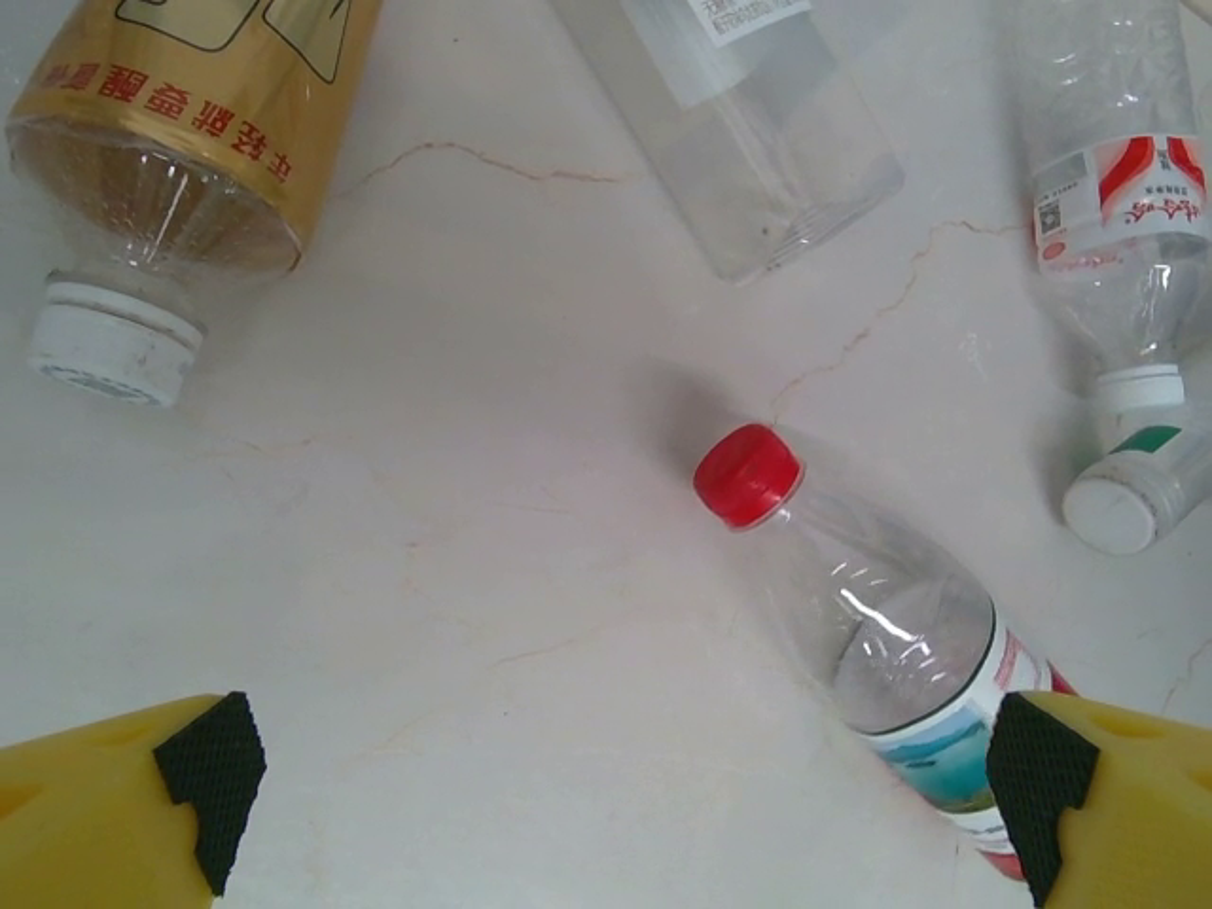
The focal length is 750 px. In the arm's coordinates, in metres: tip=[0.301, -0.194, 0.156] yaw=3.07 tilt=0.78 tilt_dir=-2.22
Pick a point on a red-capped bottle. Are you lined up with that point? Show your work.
Red-capped bottle: pixel (891, 644)
Where the gripper would land if it went straight down: (395, 653)
Error right in the picture: about 0.175 m
Error up in the picture: about -0.005 m
Picture right, in the arm's axes = (cos(yaw), sin(yaw)) = (cos(3.07), sin(3.07)) = (-0.997, 0.072)
Picture up, in the arm's axes = (-sin(yaw), cos(yaw)) = (-0.072, -0.997)
Move = error right * picture right + error up * picture up = 0.175 * (-0.997, 0.072) + (-0.005) * (-0.072, -0.997) = (-0.174, 0.018) m
New position = tip + move = (0.301, -0.194) + (-0.174, 0.018) = (0.127, -0.176) m
Distance to move = sqrt((-0.174)^2 + 0.018^2) = 0.175 m
Lined up (within 0.02 m)? 0.175 >= 0.02, so no
